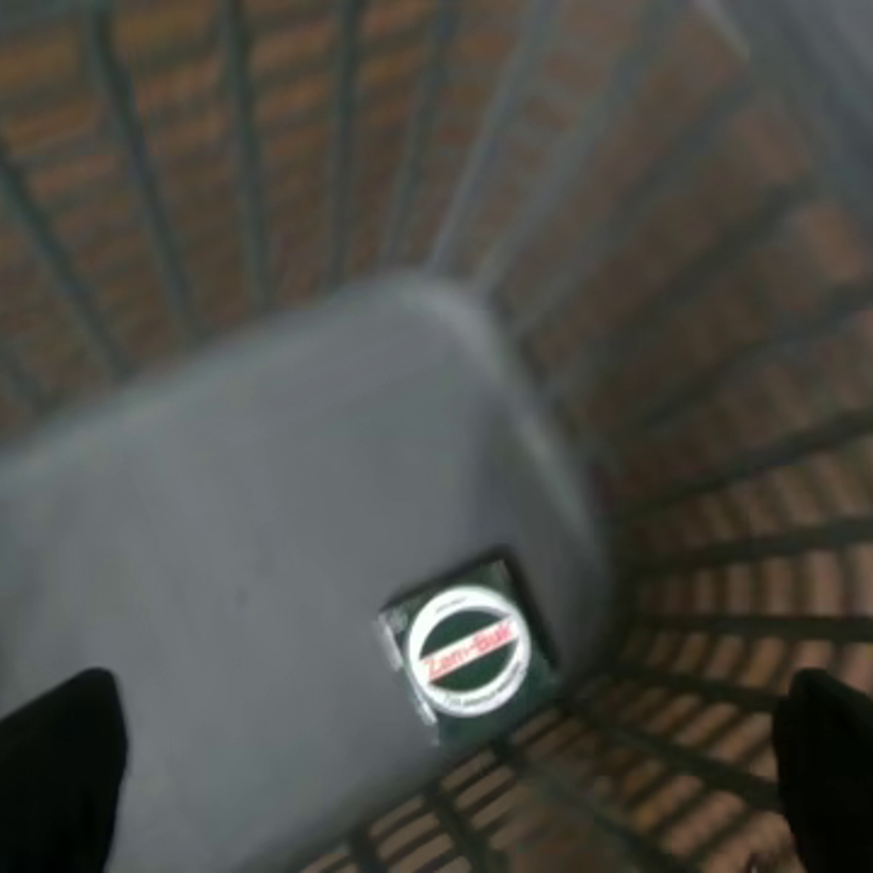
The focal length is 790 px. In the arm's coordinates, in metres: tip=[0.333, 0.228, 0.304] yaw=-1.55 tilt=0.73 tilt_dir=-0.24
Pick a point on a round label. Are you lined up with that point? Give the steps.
Round label: at (461, 651)
Going straight down, the gripper lands at: (303, 657)
Error right in the image ≈ 0.070 m
Error up in the image ≈ 0.003 m
Image right, in the arm's axes = (cos(yaw), sin(yaw)) = (cos(-1.55), sin(-1.55)) = (0.021, -1.000)
Image up, in the arm's axes = (-sin(yaw), cos(yaw)) = (1.000, 0.021)
Move = error right * image right + error up * image up = 0.070 * (0.021, -1.000) + 0.003 * (1.000, 0.021) = (0.004, -0.070) m
Goal = tip + move = (0.333, 0.228) + (0.004, -0.070) = (0.337, 0.158) m
Distance to move = sqrt(0.004^2 + (-0.070)^2) = 0.070 m
Lined up (within 0.02 m)? 0.070 >= 0.02, so no
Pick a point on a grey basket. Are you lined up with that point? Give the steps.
Grey basket: at (830, 488)
Going straight down, the gripper lands at: (303, 657)
Error right in the image ≈ 0.163 m
Error up in the image ≈ 0.058 m
Image right, in the arm's axes = (cos(yaw), sin(yaw)) = (cos(-1.55), sin(-1.55)) = (0.021, -1.000)
Image up, in the arm's axes = (-sin(yaw), cos(yaw)) = (1.000, 0.021)
Move = error right * image right + error up * image up = 0.163 * (0.021, -1.000) + 0.058 * (1.000, 0.021) = (0.061, -0.162) m
Goal = tip + move = (0.333, 0.228) + (0.061, -0.162) = (0.394, 0.066) m
Distance to move = sqrt(0.061^2 + (-0.162)^2) = 0.173 m
Lined up (within 0.02 m)? 0.173 >= 0.02, so no
